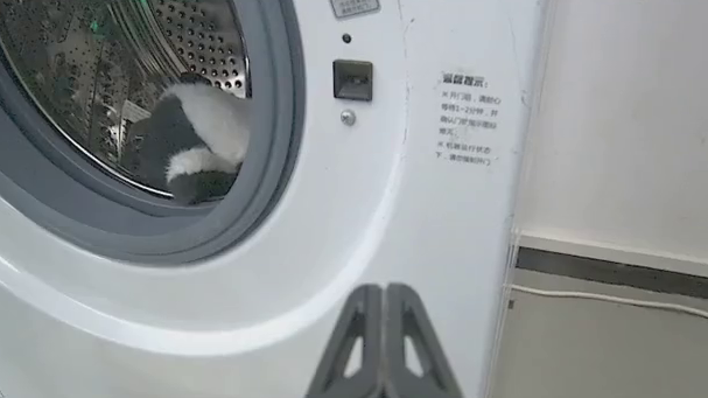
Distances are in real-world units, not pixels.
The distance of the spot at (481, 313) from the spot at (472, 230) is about 6.0 cm.
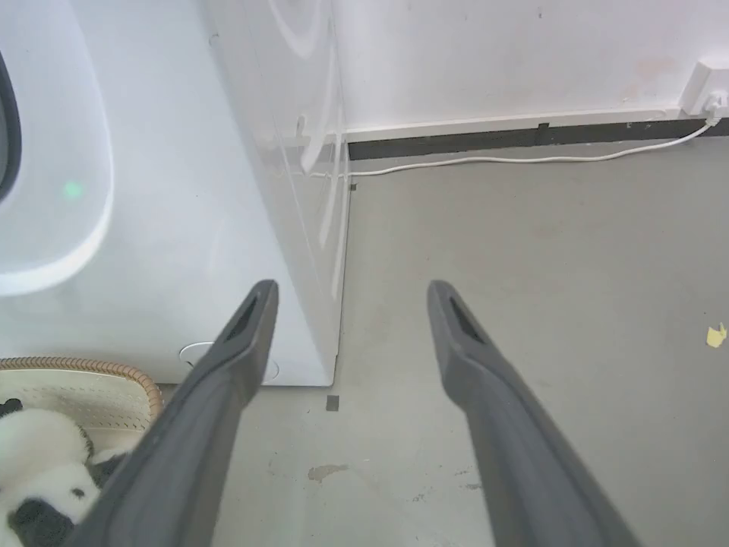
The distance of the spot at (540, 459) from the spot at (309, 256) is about 32.5 cm.
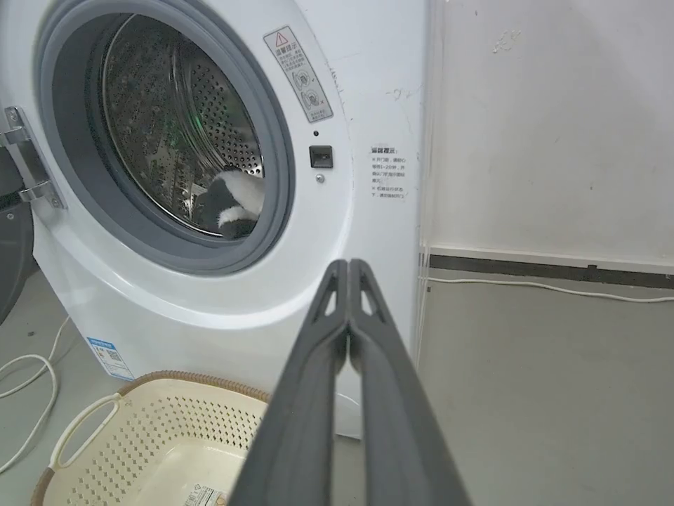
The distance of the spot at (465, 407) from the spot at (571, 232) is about 48.7 cm.
